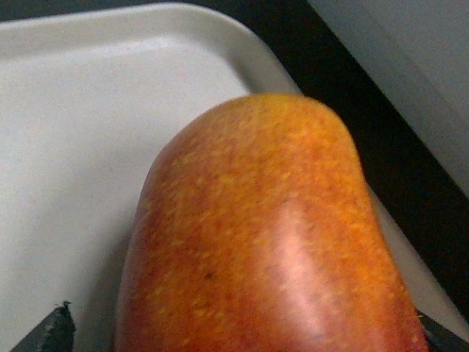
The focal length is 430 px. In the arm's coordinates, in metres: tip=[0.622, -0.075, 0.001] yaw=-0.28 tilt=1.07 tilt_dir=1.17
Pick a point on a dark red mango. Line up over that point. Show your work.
Dark red mango: pixel (274, 315)
Where the gripper would land: (224, 324)
Offset right in the picture ≈ -0.003 m
Offset up in the picture ≈ -0.010 m, after correcting for the viewing angle (in raw pixels, the point is above the landing spot)
Picture right, in the arm's axes = (cos(yaw), sin(yaw)) = (cos(-0.28), sin(-0.28)) = (0.961, -0.276)
Picture up, in the arm's axes = (-sin(yaw), cos(yaw)) = (0.276, 0.961)
Move = offset right * picture right + offset up * picture up = -0.003 * (0.961, -0.276) + (-0.010) * (0.276, 0.961) = (-0.006, -0.009) m
Goal = tip + move = (0.622, -0.075) + (-0.006, -0.009) = (0.616, -0.084) m
Distance to move = sqrt((-0.006)^2 + (-0.009)^2) = 0.011 m
Lined up before moving (within 0.02 m)? 0.011 < 0.02, so yes
